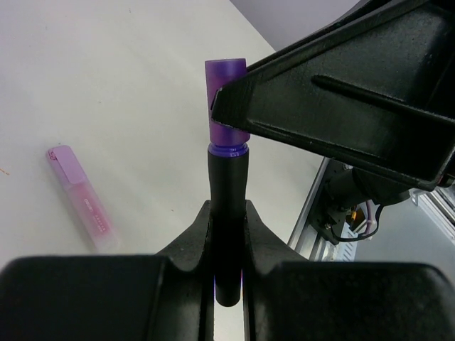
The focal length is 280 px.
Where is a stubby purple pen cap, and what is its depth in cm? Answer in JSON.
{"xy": [225, 78], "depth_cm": 9.6}
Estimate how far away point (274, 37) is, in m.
0.707
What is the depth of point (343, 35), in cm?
8.6
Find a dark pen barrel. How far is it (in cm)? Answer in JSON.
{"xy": [227, 177], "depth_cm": 10.6}
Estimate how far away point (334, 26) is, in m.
0.090
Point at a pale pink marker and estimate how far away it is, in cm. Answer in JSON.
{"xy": [82, 199], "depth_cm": 26.7}
